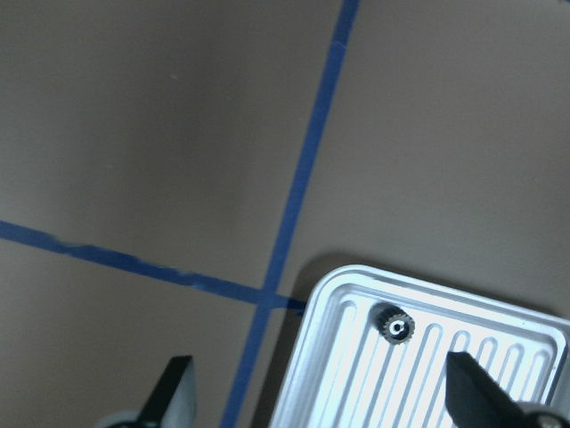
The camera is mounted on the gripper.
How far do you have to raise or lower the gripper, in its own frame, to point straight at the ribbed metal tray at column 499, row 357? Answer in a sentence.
In gripper coordinates, the vertical correction needed to align with the ribbed metal tray at column 499, row 357 is 0.046 m down.

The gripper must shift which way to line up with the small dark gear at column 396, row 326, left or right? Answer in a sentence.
In the photo, the small dark gear at column 396, row 326 is found to the right of the gripper.

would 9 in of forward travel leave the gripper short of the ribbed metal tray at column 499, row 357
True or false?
false

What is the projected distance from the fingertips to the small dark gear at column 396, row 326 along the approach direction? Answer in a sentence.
Looking down the gripper's axis, the fingertips are behind the small dark gear at column 396, row 326 by 0.097 m.

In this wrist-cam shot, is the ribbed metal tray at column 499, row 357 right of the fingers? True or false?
true

